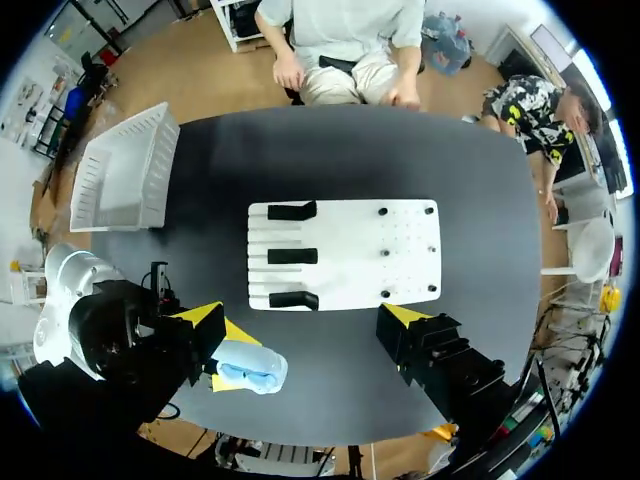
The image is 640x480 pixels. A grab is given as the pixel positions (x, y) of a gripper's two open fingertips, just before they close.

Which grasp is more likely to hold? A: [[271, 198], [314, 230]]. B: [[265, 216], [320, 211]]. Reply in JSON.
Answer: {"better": "B", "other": "slips"}

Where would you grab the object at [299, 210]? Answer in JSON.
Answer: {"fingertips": [[292, 199], [292, 228]]}

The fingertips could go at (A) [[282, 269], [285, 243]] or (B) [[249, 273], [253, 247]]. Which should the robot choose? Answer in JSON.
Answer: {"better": "A", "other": "misses"}

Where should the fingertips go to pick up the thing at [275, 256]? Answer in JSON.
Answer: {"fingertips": [[293, 241], [294, 270]]}

